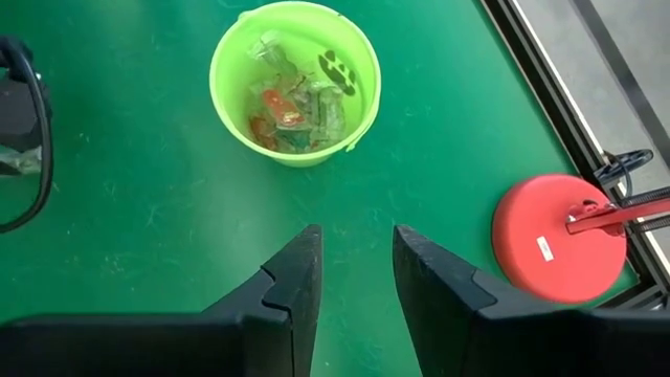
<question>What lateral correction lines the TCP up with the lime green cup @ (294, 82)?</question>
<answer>Left: 5.3 centimetres</answer>
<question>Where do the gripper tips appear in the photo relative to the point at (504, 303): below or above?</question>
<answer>Above</answer>
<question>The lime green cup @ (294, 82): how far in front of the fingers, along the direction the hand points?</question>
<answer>29.6 centimetres</answer>
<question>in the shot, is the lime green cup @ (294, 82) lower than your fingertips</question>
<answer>No</answer>
